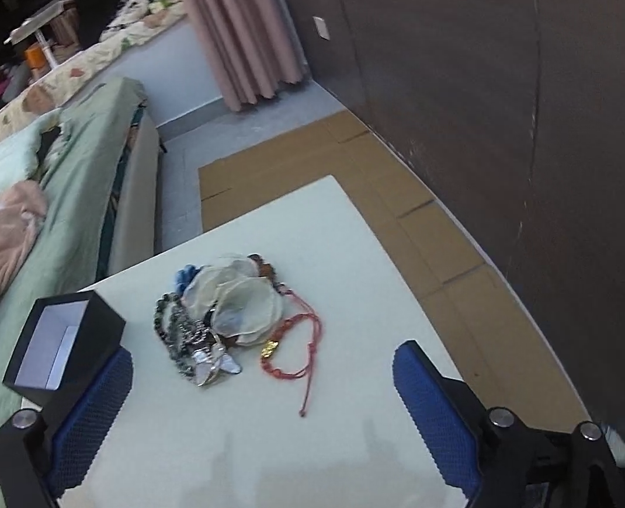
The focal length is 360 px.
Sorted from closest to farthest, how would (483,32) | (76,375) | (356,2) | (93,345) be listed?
(76,375) → (93,345) → (483,32) → (356,2)

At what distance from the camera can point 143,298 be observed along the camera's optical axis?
37.4 cm

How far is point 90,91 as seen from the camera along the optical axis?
1.42 metres

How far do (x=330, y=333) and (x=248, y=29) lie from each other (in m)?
1.55

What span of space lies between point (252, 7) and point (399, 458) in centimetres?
172.4

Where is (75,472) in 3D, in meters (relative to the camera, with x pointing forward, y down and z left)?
(0.057, 0.051, 0.051)

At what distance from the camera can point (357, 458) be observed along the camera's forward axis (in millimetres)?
218

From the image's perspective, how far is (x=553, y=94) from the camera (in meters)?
0.40

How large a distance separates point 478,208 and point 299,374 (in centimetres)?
67.6

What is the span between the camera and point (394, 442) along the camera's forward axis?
21.9 centimetres

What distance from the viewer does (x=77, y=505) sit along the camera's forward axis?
214 millimetres

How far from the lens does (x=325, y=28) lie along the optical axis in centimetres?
118.8

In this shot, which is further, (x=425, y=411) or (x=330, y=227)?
(x=330, y=227)

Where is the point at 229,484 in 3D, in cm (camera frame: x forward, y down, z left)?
(22.3, 17.2, 5.5)

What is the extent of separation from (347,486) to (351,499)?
1.1 cm

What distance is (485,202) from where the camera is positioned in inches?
29.11

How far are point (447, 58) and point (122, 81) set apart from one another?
4.402 ft

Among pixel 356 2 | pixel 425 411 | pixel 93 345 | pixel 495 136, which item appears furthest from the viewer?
pixel 356 2

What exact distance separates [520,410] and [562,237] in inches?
12.99

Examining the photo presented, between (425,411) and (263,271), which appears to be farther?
(263,271)

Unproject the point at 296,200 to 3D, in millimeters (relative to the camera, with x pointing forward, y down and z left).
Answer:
(412, -62, 18)

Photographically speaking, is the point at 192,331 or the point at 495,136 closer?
the point at 192,331

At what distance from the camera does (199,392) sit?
283mm
